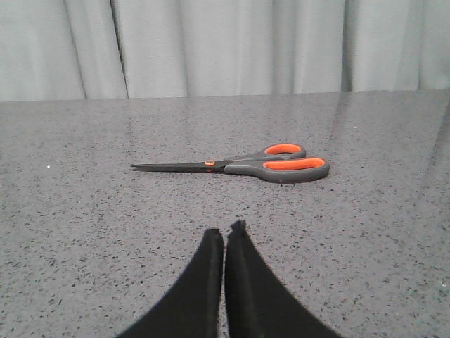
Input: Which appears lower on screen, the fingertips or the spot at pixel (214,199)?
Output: The fingertips
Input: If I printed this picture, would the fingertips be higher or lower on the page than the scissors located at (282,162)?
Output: Lower
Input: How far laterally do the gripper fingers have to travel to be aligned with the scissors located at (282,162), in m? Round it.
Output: Right 0.06 meters
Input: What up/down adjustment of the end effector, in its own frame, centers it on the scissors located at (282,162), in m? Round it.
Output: Down 0.06 meters
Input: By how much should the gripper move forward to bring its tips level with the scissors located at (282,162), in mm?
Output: About 223 millimeters
